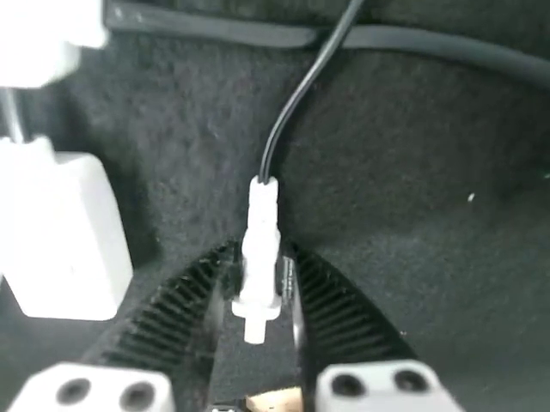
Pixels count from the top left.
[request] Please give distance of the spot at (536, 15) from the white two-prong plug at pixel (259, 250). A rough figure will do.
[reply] Approx. 9 centimetres.
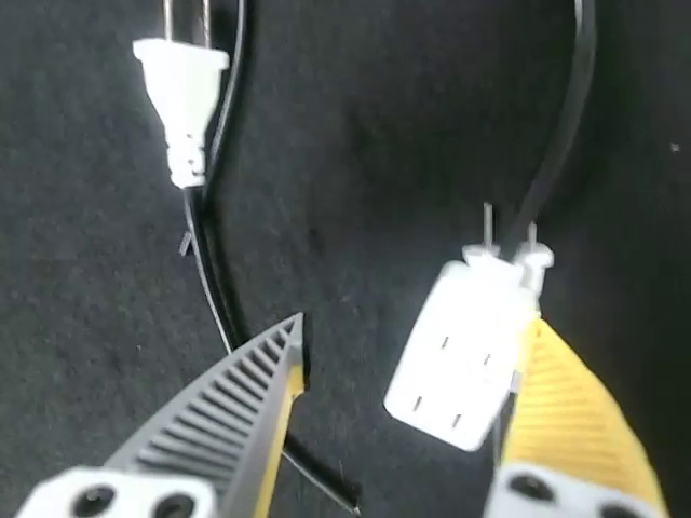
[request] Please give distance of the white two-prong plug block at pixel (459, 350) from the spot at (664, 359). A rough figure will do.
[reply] Approx. 8 centimetres.
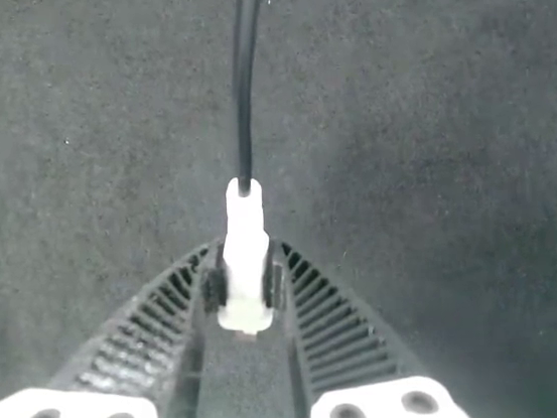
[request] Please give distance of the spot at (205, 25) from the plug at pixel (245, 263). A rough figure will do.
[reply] Approx. 13 centimetres.
